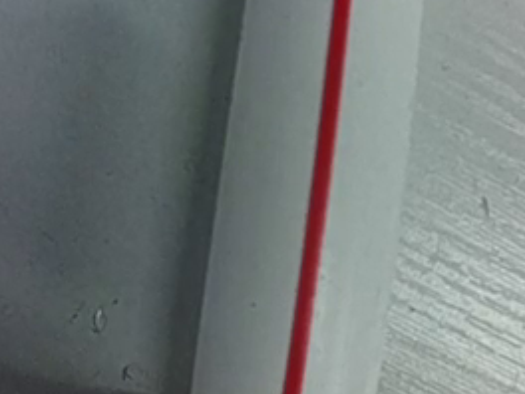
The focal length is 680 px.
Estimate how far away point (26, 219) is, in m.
0.10
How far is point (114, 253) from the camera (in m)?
0.10
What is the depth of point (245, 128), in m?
0.10
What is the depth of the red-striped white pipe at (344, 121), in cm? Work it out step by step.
Real size ≈ 2.8 cm
Opposite edges: (231, 106), (408, 131)
Size in pixels = sqrt((408 - 231)^2 + (131 - 106)^2) = 179 px
Depth = focal length * real size / size in pixels = 680 * 2.8 / 179 = 10.6 cm
